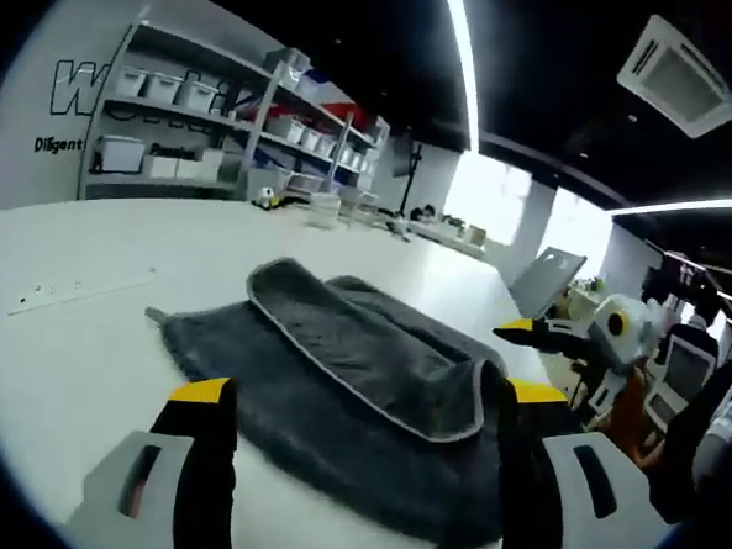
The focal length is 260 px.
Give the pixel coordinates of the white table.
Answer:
(64, 368)

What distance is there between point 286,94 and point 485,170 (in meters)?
4.916

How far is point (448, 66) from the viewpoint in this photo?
2639 mm

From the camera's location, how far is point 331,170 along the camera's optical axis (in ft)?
11.360

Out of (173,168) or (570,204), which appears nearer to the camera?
(173,168)

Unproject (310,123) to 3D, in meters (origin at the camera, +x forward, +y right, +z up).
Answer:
(3.472, -0.853, 2.302)

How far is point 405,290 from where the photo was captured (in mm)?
587

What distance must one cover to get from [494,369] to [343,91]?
16.589 feet

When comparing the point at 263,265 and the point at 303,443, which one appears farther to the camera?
the point at 263,265

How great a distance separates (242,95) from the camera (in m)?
2.224

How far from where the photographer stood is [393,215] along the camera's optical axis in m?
1.868

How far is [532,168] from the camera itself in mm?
4926

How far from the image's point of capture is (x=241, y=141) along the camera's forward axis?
8.258 ft

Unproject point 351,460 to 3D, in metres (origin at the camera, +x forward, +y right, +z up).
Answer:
(0.149, -0.010, -0.131)

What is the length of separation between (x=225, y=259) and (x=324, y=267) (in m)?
0.215

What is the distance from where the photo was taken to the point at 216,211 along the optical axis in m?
0.765

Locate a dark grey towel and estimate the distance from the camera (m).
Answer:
(336,373), 0.234 m

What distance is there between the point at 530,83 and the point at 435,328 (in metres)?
3.868

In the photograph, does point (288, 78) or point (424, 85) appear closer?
point (288, 78)
